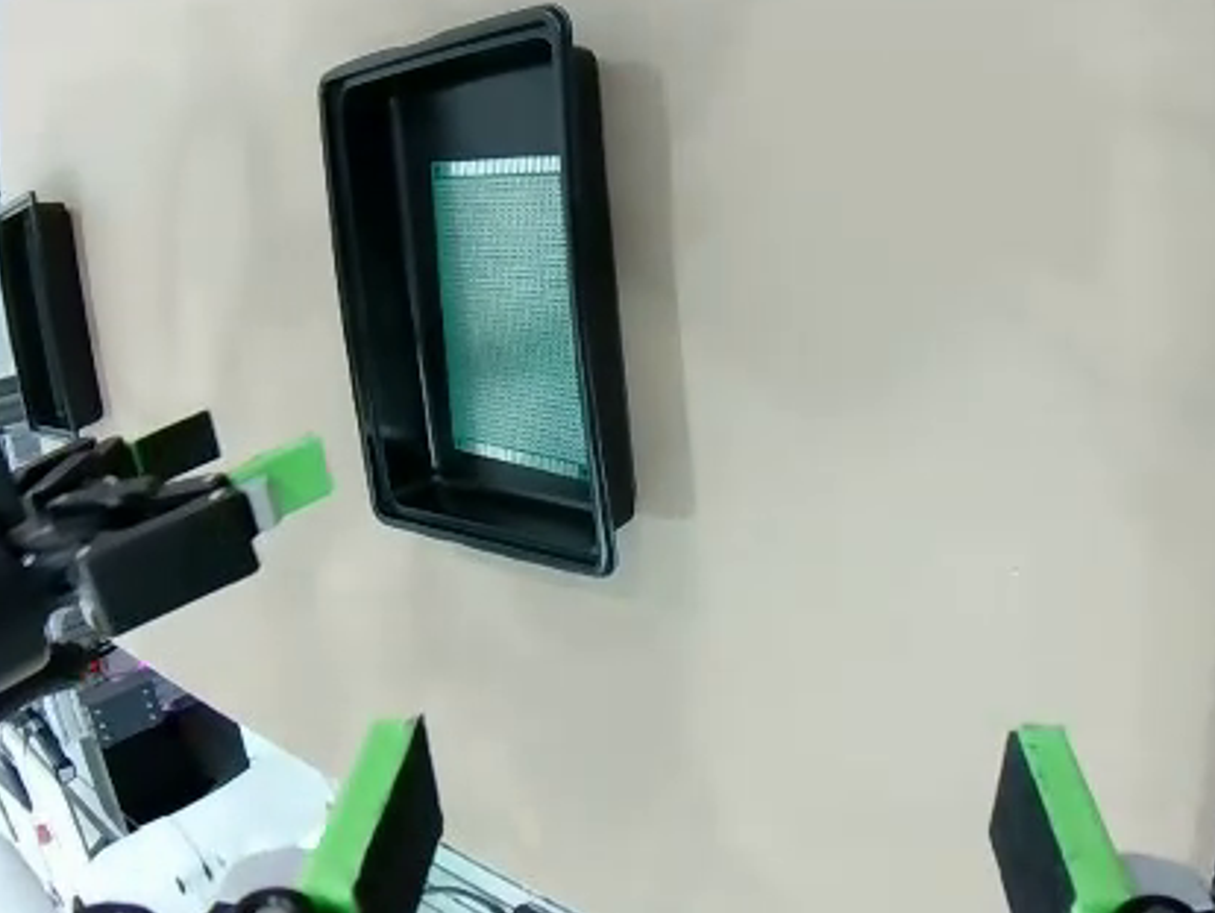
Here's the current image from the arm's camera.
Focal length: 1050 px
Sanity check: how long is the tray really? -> 19.2 centimetres
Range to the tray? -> 40.8 centimetres
